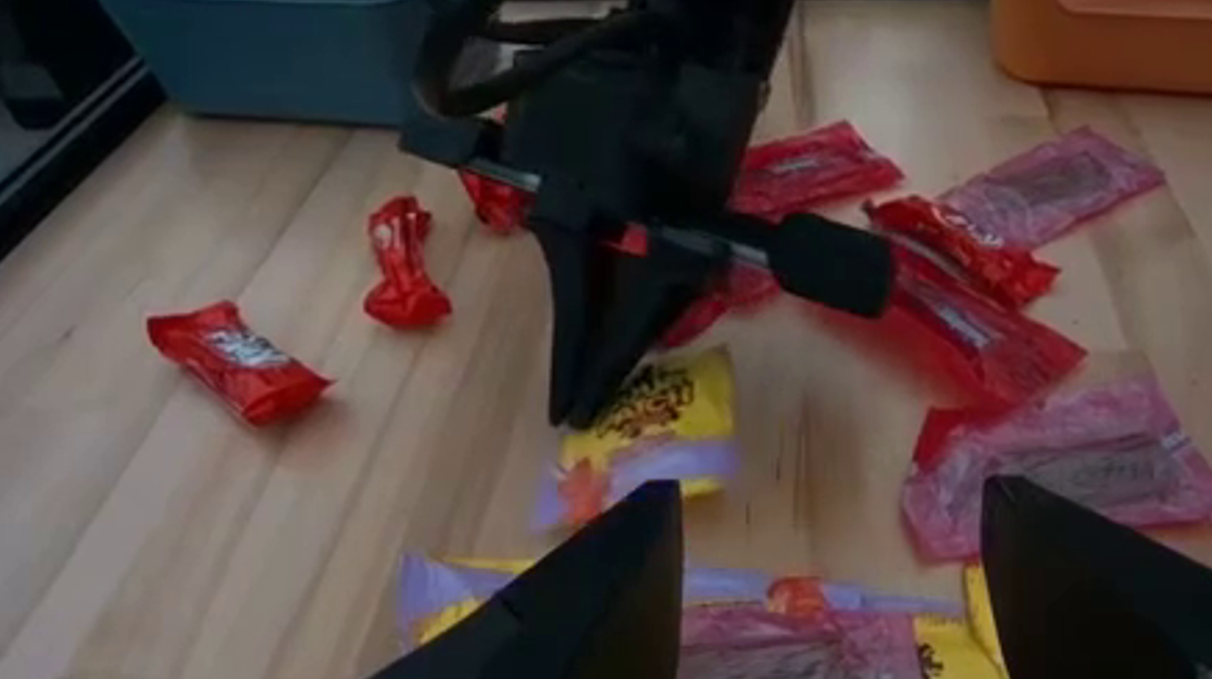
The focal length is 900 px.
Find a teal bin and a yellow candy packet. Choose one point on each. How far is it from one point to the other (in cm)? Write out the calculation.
Teal bin: at (270, 26), depth ≈ 45.8 cm
Yellow candy packet: at (658, 436), depth ≈ 32.6 cm
Difference in the image plane ≈ 29.2 cm
Depth difference = 45.8 - 32.6 = 13.2 cm
Distance = sqrt(difference in the image plane^2 + depth difference^2) = sqrt(29.2^2 + 13.2^2) = 32.0 cm
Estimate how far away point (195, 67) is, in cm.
48.8
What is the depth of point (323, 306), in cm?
39.8
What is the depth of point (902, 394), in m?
0.35
